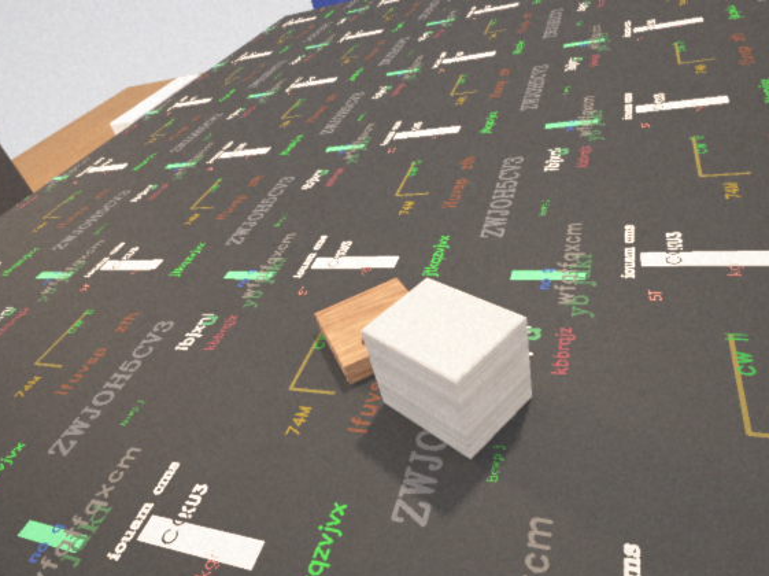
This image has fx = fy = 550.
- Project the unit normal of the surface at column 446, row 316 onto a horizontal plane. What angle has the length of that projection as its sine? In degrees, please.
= 0
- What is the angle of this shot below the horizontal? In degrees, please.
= 35
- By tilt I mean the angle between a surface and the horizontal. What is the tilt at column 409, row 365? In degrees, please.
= 89
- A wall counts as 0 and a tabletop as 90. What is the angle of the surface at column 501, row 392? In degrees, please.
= 0
